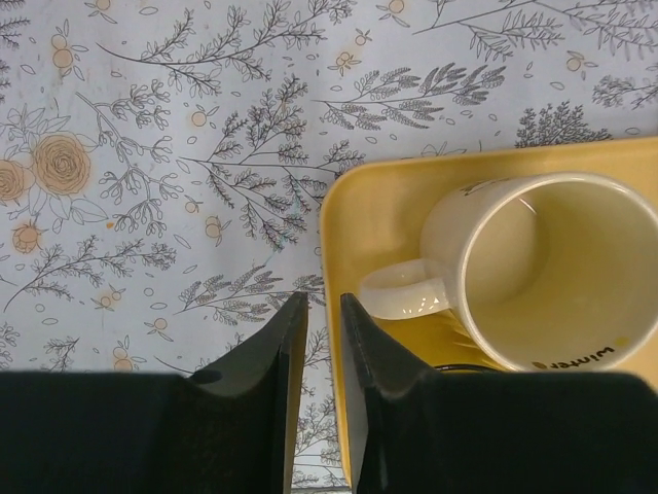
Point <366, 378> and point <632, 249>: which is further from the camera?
Point <632, 249>
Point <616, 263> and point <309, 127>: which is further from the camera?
Point <309, 127>
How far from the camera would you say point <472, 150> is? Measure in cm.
23.7 cm
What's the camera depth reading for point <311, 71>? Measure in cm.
23.7 cm
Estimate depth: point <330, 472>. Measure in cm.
27.1 cm
